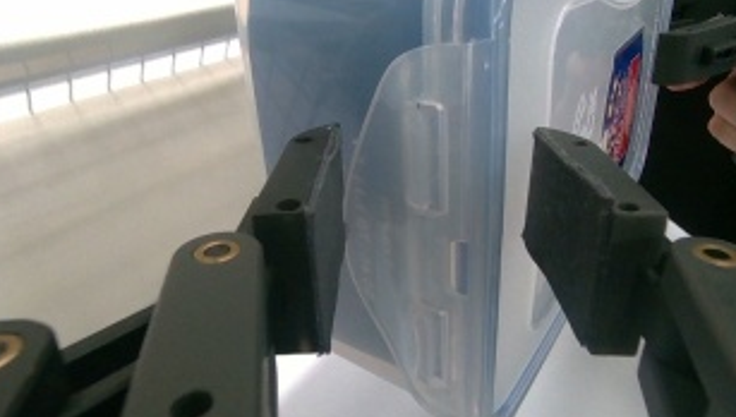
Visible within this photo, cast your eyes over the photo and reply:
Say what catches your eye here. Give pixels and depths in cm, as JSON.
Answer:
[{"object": "container", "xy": [471, 135], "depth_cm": 11.5}]

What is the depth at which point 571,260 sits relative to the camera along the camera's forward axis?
0.09 m

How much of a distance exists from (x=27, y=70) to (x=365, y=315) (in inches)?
12.89

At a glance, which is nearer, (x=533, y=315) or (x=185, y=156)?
(x=533, y=315)

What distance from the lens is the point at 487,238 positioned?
12.8cm

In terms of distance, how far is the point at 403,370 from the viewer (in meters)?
0.18

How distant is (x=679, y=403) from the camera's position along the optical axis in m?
0.07

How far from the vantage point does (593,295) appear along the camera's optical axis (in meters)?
0.09

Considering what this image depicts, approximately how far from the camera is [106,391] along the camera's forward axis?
7.0cm

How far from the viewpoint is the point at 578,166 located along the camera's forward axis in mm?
92

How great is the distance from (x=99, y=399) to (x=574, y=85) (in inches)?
6.40

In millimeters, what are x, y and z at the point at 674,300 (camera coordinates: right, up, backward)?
(43, -13, -70)

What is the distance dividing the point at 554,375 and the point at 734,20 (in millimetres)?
273

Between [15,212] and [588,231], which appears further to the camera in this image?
[15,212]

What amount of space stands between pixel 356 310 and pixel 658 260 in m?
0.11

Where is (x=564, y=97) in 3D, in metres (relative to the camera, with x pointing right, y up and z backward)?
(0.067, 0.038, -0.170)

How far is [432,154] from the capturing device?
0.12 meters

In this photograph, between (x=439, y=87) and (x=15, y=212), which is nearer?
(x=439, y=87)
